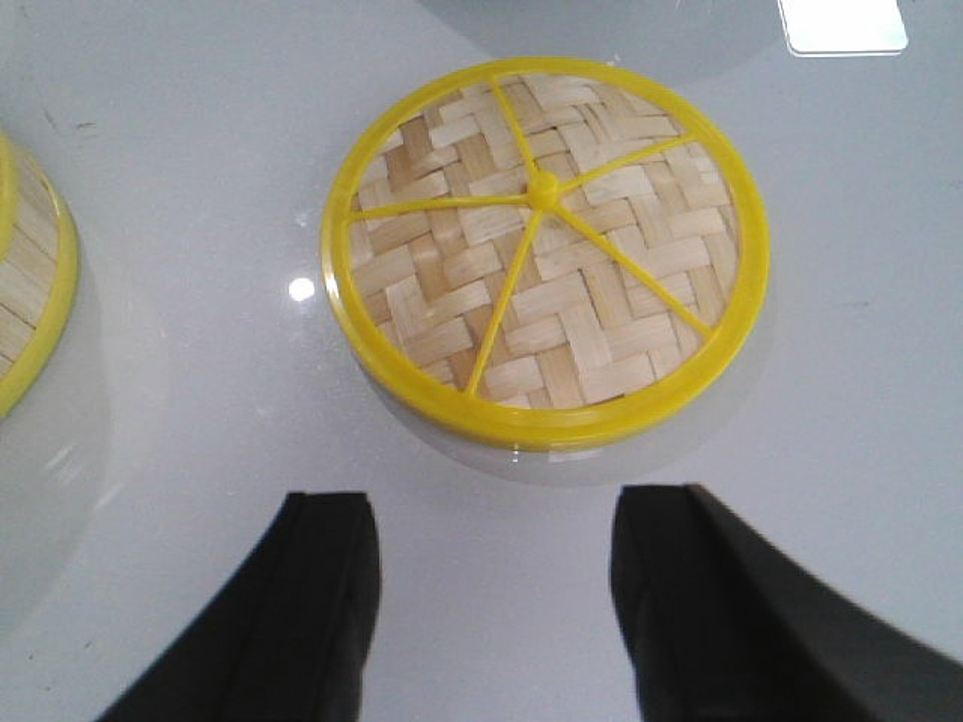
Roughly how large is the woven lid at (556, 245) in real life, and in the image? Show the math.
Physical size ≈ 21.6 cm
Endpoints: (355, 346), (736, 156)
Apparent size = sqrt((736 - 355)^2 + (346 - 156)^2) = 426 px
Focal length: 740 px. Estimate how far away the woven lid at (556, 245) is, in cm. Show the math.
Distance = focal length * physical size / apparent size = 740 * 21.6 / 426 = 37.5 cm
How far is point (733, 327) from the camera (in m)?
0.34
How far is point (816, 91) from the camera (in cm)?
42.5
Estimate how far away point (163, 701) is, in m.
0.07
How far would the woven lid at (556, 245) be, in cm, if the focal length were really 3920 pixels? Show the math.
Distance = focal length * physical size / apparent size = 3920 * 21.6 / 426 = 198.8 cm
